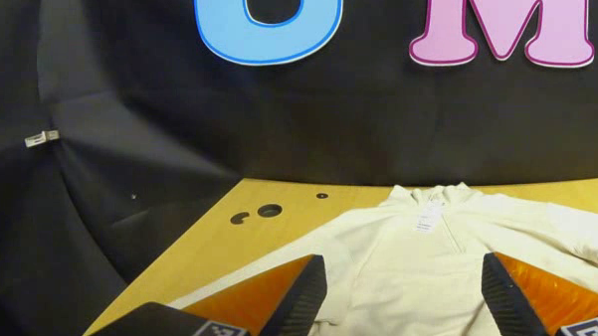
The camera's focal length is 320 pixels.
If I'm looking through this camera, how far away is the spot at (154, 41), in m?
0.611 m
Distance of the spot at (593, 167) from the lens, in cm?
49.5 cm
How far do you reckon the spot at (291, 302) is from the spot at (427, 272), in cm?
38.2 cm
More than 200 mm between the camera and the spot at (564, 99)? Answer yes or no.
yes
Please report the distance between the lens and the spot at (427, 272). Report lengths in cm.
42.8 cm
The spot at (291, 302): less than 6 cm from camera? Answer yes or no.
no
